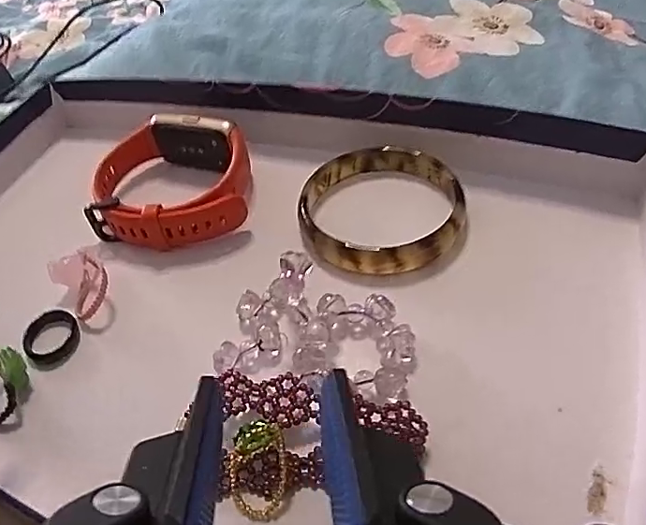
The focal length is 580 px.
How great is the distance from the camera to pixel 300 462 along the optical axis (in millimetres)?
148

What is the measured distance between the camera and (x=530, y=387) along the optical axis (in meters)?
0.158

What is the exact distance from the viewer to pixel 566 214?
0.666ft

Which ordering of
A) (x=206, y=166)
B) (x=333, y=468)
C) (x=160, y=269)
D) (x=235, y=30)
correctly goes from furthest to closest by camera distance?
(x=235, y=30) → (x=206, y=166) → (x=160, y=269) → (x=333, y=468)

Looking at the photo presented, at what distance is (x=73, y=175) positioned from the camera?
261 millimetres

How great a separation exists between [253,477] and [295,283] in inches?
2.69

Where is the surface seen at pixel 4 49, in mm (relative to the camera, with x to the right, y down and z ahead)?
(-433, -296, 665)

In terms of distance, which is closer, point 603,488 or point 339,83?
point 603,488

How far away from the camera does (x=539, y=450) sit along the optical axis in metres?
0.145

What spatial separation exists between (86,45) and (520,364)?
0.683 m

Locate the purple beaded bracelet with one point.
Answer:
(312, 400)

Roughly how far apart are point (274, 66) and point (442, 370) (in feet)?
1.114

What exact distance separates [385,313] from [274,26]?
36.3cm

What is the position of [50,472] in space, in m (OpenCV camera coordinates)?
(-0.082, 0.065, 0.154)

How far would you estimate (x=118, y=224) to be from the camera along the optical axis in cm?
21.0

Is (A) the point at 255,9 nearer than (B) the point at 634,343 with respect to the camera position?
No

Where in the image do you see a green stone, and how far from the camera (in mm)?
(257, 470), 147 mm

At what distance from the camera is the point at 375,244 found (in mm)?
203

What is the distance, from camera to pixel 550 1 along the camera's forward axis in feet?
1.632
